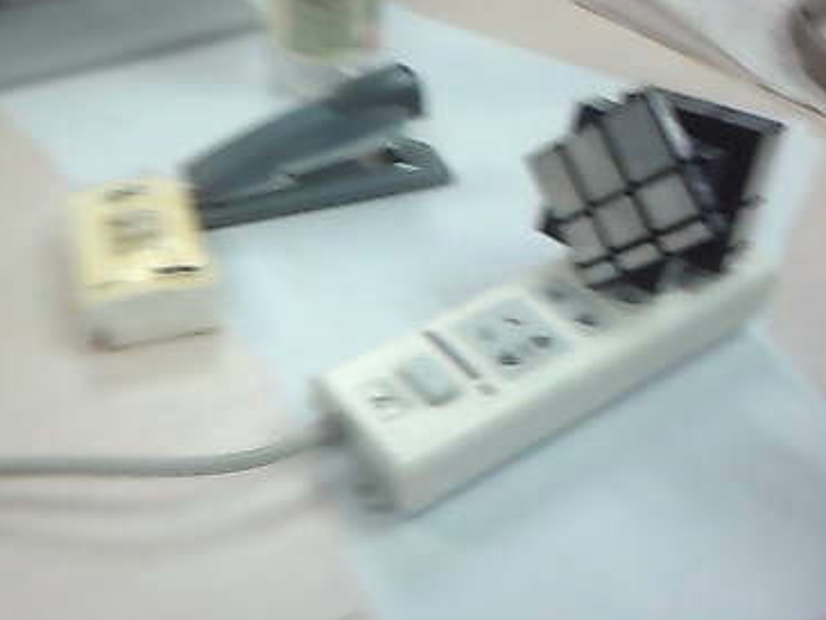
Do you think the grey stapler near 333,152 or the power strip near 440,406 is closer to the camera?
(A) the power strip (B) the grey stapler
A
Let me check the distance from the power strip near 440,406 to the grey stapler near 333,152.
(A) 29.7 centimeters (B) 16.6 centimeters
B
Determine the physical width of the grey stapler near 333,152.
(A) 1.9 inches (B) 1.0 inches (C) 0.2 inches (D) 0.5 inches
A
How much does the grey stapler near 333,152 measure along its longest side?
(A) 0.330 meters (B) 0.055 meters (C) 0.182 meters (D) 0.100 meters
D
